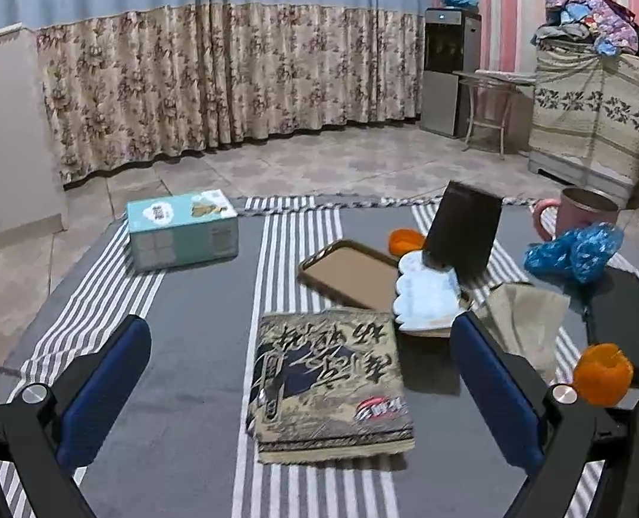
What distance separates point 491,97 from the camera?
89.79 inches

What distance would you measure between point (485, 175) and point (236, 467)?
2087 millimetres

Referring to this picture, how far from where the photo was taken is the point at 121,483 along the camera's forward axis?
15.7cm

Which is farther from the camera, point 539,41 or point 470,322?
point 539,41

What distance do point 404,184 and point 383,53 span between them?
1.385m

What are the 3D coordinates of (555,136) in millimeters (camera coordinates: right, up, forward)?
(1425, 679, 1777)

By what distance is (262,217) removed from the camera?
1.416 ft

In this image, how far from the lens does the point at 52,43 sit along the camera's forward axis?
50.86 inches

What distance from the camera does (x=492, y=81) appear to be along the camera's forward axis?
2.174m

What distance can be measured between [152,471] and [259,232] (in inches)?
11.07

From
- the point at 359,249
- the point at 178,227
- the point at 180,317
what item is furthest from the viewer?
the point at 359,249

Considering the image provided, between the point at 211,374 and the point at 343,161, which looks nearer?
the point at 211,374

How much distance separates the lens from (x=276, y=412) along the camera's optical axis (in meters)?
0.201

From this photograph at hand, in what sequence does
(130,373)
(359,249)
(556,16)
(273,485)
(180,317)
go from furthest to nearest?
1. (556,16)
2. (359,249)
3. (180,317)
4. (273,485)
5. (130,373)

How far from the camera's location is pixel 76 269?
0.325 metres

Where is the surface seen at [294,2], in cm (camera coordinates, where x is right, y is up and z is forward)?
(-14.3, 167.6, 198.8)

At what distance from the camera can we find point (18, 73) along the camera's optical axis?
915 mm

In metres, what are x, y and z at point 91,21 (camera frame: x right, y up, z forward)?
(-1.224, 1.246, 1.377)

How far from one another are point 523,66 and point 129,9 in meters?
2.676

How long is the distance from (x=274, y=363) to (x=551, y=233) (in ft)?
1.247

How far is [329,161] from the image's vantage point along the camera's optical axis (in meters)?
2.068

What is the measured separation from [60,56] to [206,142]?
1.077 meters

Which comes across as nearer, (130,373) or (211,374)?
(130,373)
